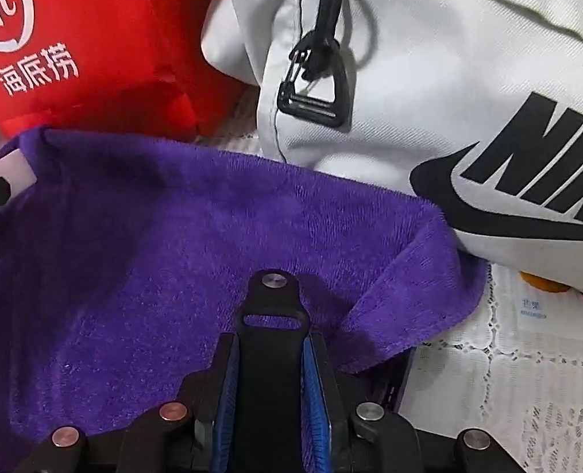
**is point [511, 247] more distant from the lens than point [75, 198]
Answer yes or no.**
no

**Given point [95, 262] and point [121, 336], return the one closer to the camera.**
point [121, 336]

**In this picture, how far from the camera is point [347, 286]?**
6.1 inches

**I want to know how far point [417, 160] is from the camera.**
5.1 inches

**If I'm looking through this camera, how far away is point [514, 267]?**
6.0 inches

**Estimate the distance that separates point [417, 160] and point [95, 262].**
7.1 inches

**How much is the distance from point [347, 286] to point [511, 247]?**
3.1 inches

